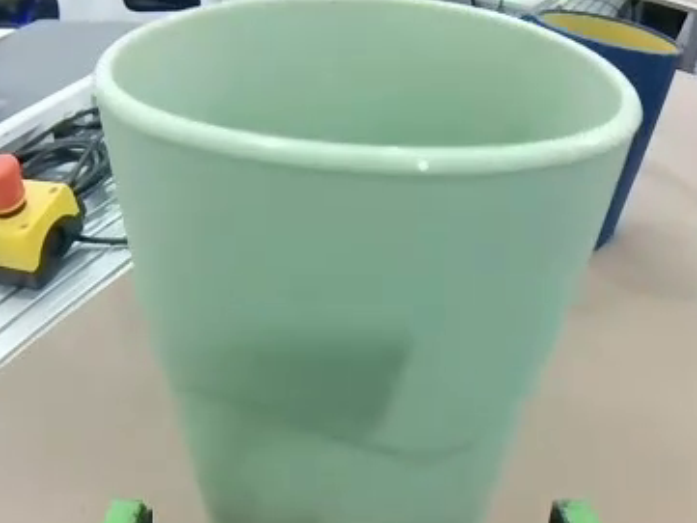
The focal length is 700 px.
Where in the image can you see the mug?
[613,112]

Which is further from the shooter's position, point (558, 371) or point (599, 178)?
point (558, 371)

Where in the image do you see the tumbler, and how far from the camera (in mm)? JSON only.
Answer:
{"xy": [362, 317], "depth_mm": 87}

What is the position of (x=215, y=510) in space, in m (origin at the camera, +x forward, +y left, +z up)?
(0.140, 0.029, -0.052)

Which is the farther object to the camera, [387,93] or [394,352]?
[387,93]

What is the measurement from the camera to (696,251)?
1.255ft

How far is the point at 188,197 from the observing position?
84mm

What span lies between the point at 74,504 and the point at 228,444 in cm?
13.9

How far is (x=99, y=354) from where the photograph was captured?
0.28 meters

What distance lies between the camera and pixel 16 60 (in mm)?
925

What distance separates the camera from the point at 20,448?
23.7cm

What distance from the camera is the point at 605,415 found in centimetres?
26.6

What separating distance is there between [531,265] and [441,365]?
1.9cm

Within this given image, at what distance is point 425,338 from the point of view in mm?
91

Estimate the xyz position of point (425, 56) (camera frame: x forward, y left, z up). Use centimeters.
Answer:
(13.7, -1.5, 4.2)

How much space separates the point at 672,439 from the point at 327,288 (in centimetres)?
22.7

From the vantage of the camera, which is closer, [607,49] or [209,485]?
[209,485]

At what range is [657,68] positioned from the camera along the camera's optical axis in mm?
307

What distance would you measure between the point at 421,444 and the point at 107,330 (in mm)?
225
